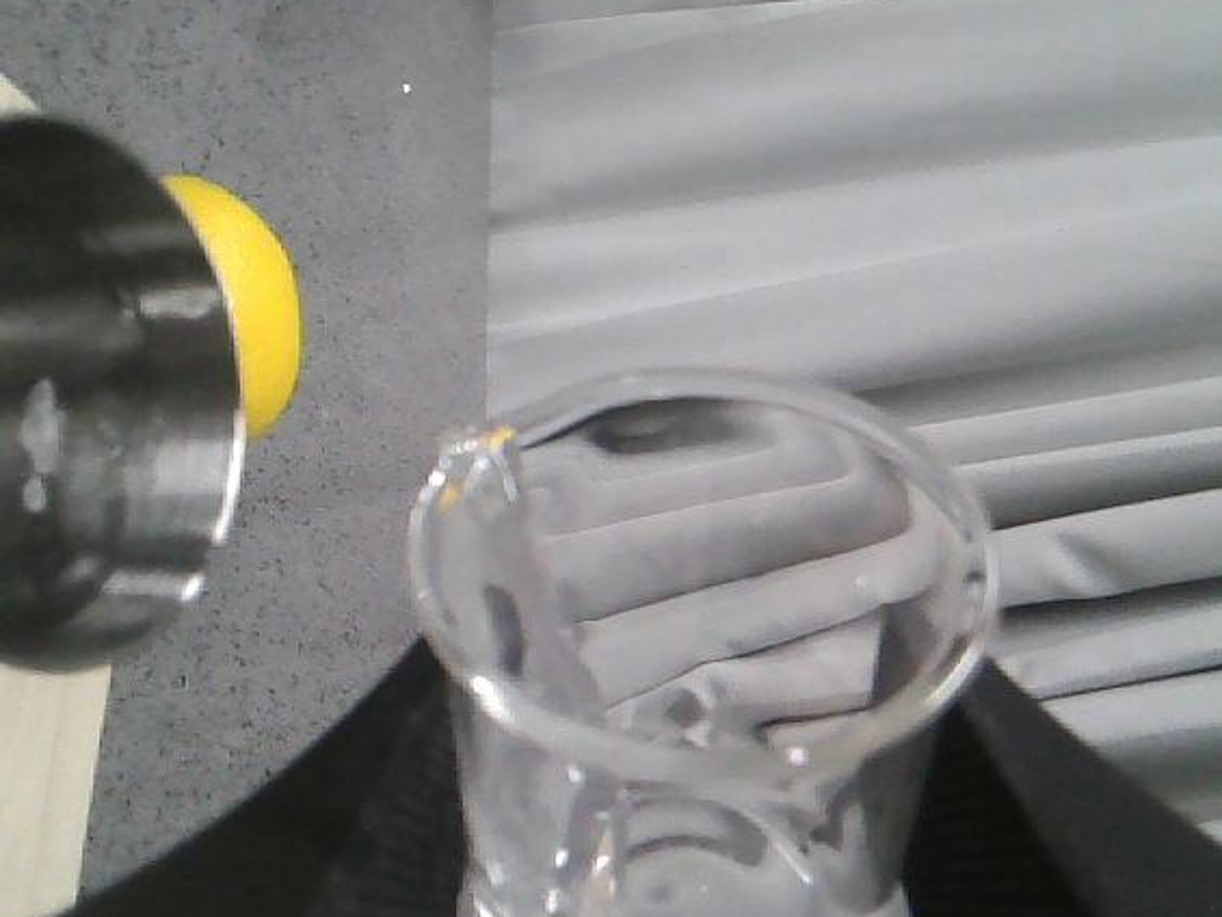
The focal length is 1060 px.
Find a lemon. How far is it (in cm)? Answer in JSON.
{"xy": [247, 254], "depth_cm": 30.0}
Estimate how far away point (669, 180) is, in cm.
77.5
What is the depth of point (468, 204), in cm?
73.0
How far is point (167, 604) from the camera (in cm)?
10.3
